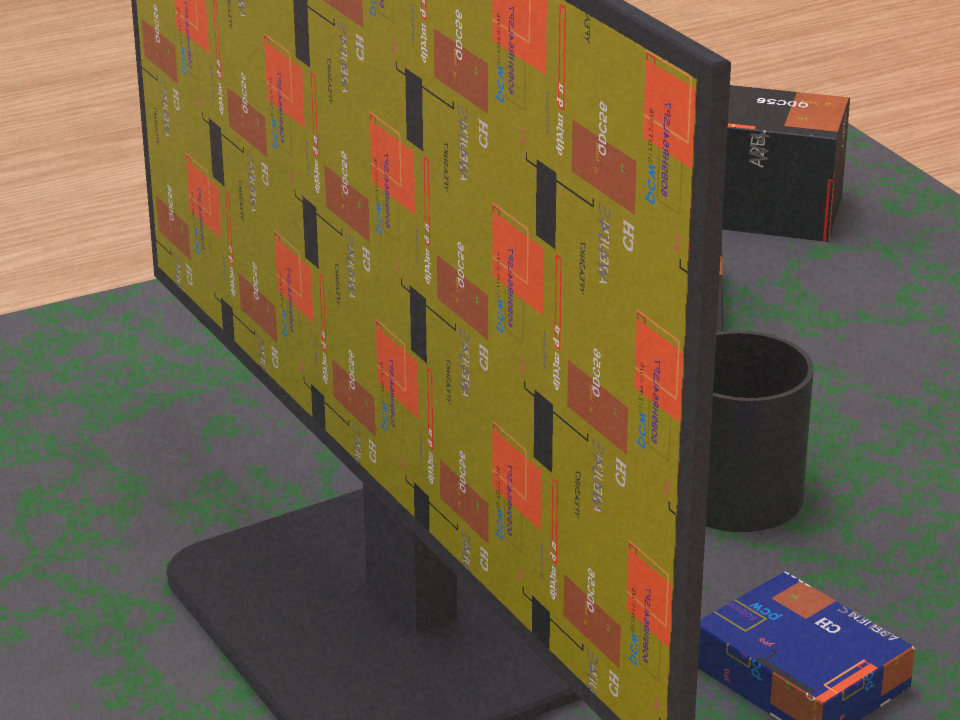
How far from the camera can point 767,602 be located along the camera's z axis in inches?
48.31

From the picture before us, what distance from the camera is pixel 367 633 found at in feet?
4.05

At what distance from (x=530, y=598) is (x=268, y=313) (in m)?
0.27

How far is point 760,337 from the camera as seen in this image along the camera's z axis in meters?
1.35

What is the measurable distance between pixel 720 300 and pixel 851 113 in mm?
1937

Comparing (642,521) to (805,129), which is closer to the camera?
(642,521)

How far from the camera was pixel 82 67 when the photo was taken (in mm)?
3511

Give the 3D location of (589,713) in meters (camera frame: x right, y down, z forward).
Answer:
(0.056, 0.180, 1.192)

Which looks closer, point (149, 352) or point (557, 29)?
point (557, 29)

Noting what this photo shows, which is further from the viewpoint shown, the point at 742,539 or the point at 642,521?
the point at 742,539

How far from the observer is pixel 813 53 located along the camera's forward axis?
11.642ft

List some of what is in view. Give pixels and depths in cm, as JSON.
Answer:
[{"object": "mug", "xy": [758, 431], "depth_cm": 129.7}, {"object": "box", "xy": [803, 653], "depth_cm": 118.9}]

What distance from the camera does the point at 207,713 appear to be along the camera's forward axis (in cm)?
119.3

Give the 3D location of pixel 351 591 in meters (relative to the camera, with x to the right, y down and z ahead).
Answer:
(-0.069, 0.125, 1.266)

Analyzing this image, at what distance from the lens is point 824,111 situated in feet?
5.36

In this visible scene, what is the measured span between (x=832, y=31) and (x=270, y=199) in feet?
8.27

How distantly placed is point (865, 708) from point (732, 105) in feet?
1.90

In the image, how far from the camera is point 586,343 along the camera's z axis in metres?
0.97
